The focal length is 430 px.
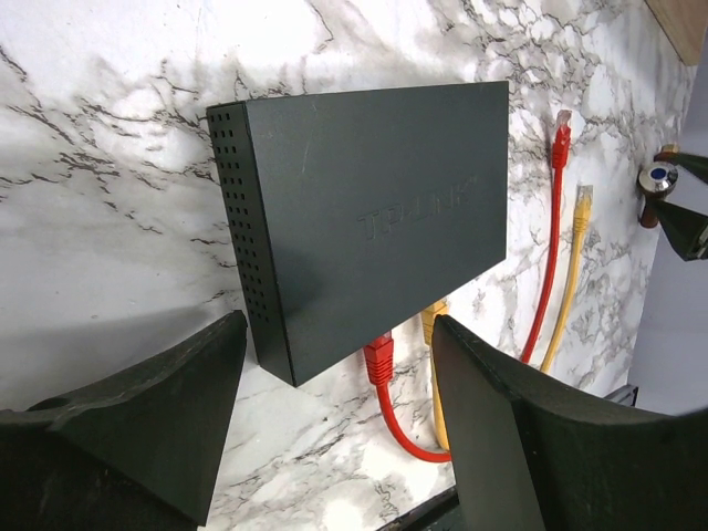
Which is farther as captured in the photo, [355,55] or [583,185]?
[583,185]

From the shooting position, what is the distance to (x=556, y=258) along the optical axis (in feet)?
1.267

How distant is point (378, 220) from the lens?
0.565 ft

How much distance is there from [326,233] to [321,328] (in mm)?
35

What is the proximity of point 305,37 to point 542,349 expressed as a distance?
1.127 feet

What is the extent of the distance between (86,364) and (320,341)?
75 millimetres

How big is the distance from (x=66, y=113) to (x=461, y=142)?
156mm

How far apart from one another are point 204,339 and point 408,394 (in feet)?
0.548

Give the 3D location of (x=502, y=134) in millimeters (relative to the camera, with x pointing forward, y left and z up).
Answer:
(228, -77, 72)

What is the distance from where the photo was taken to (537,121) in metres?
0.309

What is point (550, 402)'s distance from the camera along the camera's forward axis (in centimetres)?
7.5

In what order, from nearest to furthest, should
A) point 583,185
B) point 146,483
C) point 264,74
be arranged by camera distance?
point 146,483
point 264,74
point 583,185

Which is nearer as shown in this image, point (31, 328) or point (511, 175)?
point (31, 328)

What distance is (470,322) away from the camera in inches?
11.57

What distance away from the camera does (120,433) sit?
0.070 metres

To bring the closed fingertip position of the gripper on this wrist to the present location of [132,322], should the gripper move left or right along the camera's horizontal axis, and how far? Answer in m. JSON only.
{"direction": "left", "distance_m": 0.065}

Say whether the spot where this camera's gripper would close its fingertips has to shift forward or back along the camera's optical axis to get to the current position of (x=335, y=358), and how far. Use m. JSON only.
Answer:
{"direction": "forward", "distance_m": 0.020}

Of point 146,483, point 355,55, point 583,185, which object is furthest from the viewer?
point 583,185

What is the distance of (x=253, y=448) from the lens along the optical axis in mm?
182

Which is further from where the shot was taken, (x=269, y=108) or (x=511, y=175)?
(x=511, y=175)

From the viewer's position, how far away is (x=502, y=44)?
260 mm

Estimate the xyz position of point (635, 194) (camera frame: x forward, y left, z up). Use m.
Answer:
(0.531, -0.345, 0.095)

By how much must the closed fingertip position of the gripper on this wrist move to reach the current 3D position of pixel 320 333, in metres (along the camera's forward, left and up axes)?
(0.012, 0.007, -0.004)

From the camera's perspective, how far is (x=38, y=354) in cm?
12.1

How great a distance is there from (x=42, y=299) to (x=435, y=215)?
0.150 meters

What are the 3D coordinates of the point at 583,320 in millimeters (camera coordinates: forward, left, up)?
(474, -250, -54)

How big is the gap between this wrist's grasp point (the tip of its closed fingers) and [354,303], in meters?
0.023
